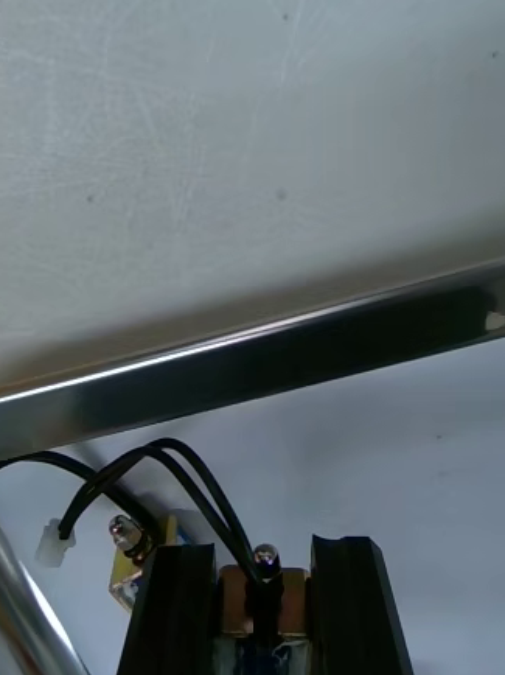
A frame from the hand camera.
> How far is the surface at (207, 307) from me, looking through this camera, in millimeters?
124 millimeters
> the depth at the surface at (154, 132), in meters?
0.110 meters
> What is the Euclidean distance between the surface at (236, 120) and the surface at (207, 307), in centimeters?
3.7 centimeters
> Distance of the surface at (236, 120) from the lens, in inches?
4.3 inches
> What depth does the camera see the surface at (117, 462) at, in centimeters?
13.4 centimeters
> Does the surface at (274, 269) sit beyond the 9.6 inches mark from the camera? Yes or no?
no
